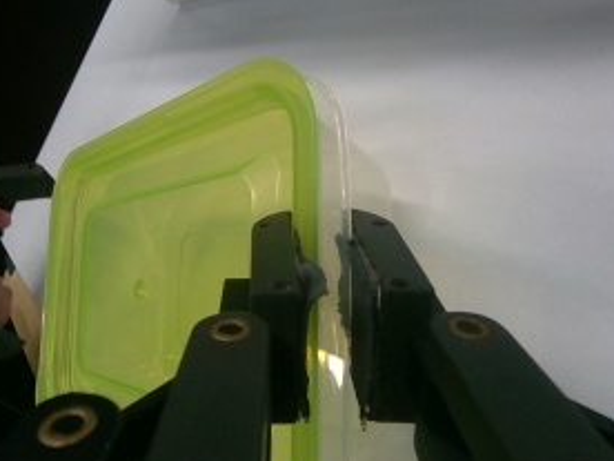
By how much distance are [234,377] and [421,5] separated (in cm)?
17.1

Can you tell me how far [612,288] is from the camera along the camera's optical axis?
117mm

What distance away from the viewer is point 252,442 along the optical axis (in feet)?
0.17

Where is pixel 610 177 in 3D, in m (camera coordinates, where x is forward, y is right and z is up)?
(0.125, 0.076, 0.013)

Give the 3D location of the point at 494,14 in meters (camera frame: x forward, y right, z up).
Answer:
(0.162, 0.062, 0.071)

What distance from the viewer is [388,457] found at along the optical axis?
0.461ft

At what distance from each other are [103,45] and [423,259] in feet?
1.45

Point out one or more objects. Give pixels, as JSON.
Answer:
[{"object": "clear wall", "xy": [363, 194]}]

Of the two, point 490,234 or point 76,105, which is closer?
point 490,234

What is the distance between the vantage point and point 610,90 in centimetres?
13.1

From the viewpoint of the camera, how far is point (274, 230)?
0.348 feet

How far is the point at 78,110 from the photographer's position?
449 millimetres

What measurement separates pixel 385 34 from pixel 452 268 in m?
0.10

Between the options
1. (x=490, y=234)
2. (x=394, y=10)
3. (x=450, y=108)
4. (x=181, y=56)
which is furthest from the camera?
(x=181, y=56)

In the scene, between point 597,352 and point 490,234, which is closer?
point 597,352

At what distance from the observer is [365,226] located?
0.344 feet

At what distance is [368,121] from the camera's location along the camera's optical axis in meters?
0.19

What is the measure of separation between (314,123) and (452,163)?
0.06 m
